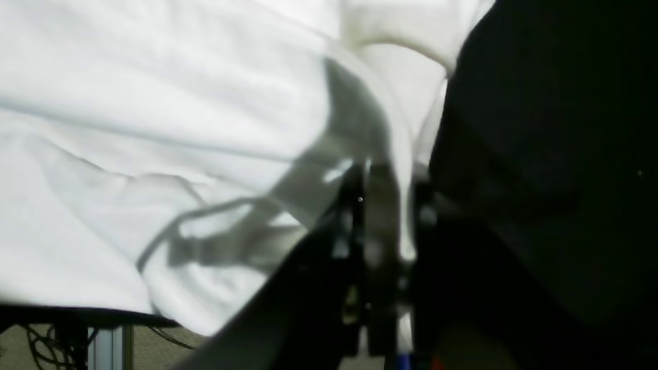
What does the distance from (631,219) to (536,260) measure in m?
0.07

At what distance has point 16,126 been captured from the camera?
0.17 metres

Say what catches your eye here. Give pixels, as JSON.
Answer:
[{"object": "t-shirt", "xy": [117, 108]}]

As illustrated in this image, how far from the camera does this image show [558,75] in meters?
0.23

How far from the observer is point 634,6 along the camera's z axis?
0.765 feet

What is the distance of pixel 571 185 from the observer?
23.9cm

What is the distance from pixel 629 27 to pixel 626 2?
1.3 centimetres

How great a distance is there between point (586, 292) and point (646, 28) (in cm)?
15.8

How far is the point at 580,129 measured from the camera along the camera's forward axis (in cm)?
23.7

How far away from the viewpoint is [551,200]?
238 mm

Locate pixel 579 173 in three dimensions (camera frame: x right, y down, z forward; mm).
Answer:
(144, -7, 239)

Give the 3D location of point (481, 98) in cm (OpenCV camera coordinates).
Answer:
(8.1, -4.6, 22.8)

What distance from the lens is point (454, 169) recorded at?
0.23 m

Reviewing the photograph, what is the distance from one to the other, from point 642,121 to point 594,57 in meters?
0.05

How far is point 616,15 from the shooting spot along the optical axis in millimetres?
232
